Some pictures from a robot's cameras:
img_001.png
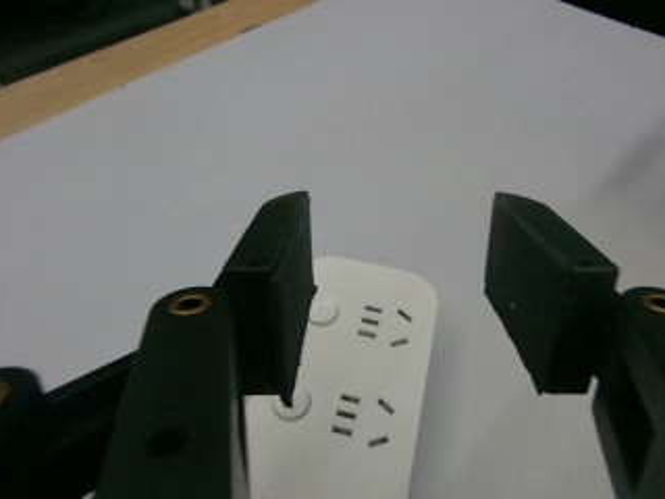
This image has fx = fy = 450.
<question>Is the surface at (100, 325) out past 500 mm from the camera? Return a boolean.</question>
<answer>false</answer>
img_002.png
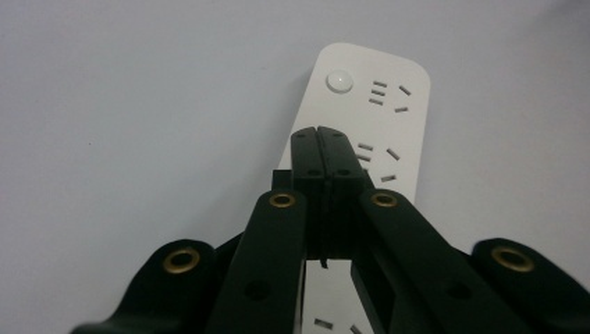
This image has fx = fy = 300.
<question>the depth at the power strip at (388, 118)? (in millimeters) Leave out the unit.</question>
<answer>164</answer>
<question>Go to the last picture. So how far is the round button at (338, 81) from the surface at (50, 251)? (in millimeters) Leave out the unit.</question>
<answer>179</answer>
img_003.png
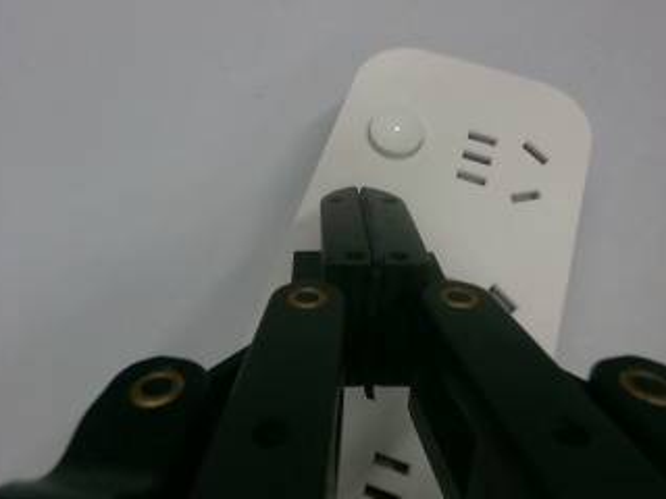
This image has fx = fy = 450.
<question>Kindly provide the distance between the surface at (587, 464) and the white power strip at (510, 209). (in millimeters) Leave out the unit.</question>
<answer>80</answer>
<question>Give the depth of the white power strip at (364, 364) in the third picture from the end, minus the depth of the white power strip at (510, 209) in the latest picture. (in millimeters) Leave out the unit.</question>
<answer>75</answer>
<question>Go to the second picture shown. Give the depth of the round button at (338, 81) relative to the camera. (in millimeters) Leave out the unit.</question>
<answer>170</answer>
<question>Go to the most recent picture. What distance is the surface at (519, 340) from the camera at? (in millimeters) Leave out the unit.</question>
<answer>64</answer>
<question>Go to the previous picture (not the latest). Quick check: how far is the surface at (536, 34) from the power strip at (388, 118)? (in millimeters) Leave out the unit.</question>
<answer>178</answer>
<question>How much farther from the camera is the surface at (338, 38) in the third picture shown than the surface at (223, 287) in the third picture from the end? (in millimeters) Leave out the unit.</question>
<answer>96</answer>
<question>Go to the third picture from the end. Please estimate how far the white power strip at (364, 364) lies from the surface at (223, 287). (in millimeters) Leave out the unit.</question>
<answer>123</answer>
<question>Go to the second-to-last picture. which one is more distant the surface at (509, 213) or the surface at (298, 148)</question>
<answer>surface at (509, 213)</answer>
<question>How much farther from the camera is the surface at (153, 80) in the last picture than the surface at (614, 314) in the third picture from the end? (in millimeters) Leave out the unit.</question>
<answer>94</answer>
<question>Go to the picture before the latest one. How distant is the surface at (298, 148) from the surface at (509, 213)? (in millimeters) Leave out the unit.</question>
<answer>152</answer>
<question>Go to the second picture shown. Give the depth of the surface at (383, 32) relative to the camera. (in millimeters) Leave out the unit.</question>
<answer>232</answer>
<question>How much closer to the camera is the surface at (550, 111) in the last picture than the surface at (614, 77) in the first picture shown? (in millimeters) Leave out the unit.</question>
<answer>241</answer>
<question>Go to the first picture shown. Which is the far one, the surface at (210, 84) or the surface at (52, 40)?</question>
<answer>surface at (52, 40)</answer>
